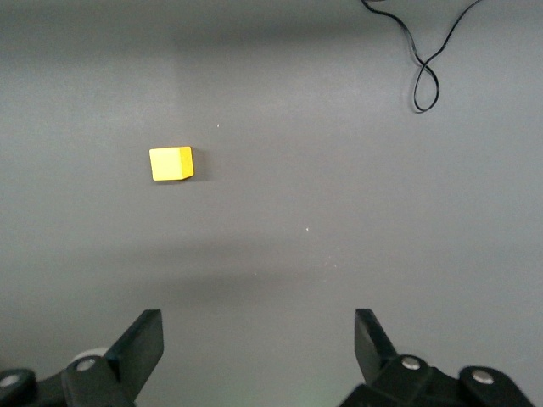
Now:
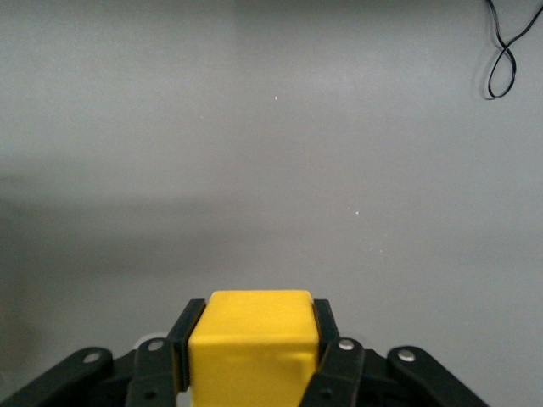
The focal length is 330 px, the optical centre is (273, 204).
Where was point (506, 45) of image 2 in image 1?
[424, 63]
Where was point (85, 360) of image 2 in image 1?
on the gripper
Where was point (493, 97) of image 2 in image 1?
[421, 111]
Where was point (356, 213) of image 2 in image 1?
[307, 229]
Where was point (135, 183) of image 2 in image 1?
[94, 214]
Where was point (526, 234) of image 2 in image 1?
[476, 239]
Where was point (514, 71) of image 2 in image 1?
[437, 85]
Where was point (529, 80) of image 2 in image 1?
[452, 93]
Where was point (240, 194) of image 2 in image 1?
[193, 218]
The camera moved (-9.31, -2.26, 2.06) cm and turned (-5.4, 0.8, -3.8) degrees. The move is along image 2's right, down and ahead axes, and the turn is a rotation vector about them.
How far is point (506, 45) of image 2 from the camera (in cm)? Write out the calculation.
Same point in image 1: (424, 63)
Lens distortion: small
Without the rotation = (424, 63) rotated by (5.4, -0.8, 3.8) degrees = (435, 36)
Shift in x = 435 - 506 = -71 px
Pixels from centre = 435 - 273 = 162 px
Depth = (focal length * move right - pixels from centre * move ahead) / shift = (330 * (-9.31) - 162 * 2.06) / (-71) = (-3072.3 - 333.72) / (-71) = -3406.02 / (-71) = 48.0 cm
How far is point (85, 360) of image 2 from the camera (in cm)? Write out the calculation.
Same point in image 1: it moves with the camera, so can't triangulate
Estimated depth ~ 10.4 cm
